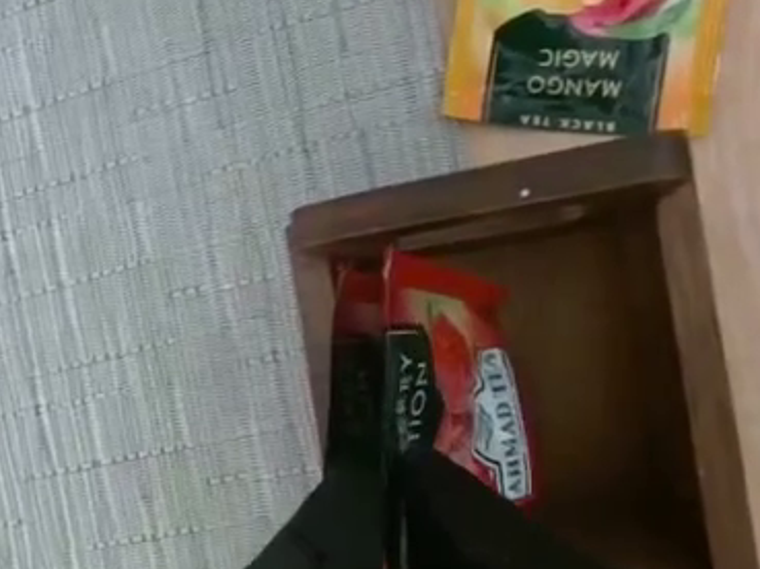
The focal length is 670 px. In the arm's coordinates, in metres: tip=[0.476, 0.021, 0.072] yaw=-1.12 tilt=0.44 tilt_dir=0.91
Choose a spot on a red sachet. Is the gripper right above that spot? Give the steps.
Red sachet: at (462, 386)
Spot straight below the gripper: (416, 429)
Error right in the picture ≈ 0.013 m
Error up in the picture ≈ 0.013 m
Picture right, in the arm's axes = (cos(yaw), sin(yaw)) = (cos(-1.12), sin(-1.12)) = (0.436, -0.900)
Picture up, in the arm's axes = (-sin(yaw), cos(yaw)) = (0.900, 0.436)
Move = error right · picture right + error up · picture up = 0.013 · (0.436, -0.900) + 0.013 · (0.900, 0.436) = (0.017, -0.006) m
New position = tip + move = (0.476, 0.021) + (0.017, -0.006) = (0.493, 0.015) m
Distance to move = √(0.017² + (-0.006)²) = 0.018 m
Lined up (within 0.02 m)? 0.018 < 0.02, so yes
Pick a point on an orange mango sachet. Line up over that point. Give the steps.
Orange mango sachet: at (585, 44)
Spot straight below the gripper: (416, 429)
Error right in the picture ≈ 0.045 m
Error up in the picture ≈ 0.097 m
Picture right, in the arm's axes = (cos(yaw), sin(yaw)) = (cos(-1.12), sin(-1.12)) = (0.436, -0.900)
Picture up, in the arm's axes = (-sin(yaw), cos(yaw)) = (0.900, 0.436)
Move = error right · picture right + error up · picture up = 0.045 · (0.436, -0.900) + 0.097 · (0.900, 0.436) = (0.107, 0.002) m
New position = tip + move = (0.476, 0.021) + (0.107, 0.002) = (0.583, 0.023) m
Distance to move = √(0.107² + 0.002²) = 0.107 m
Lined up already (within 0.02 m)? 0.107 ≥ 0.02, so no
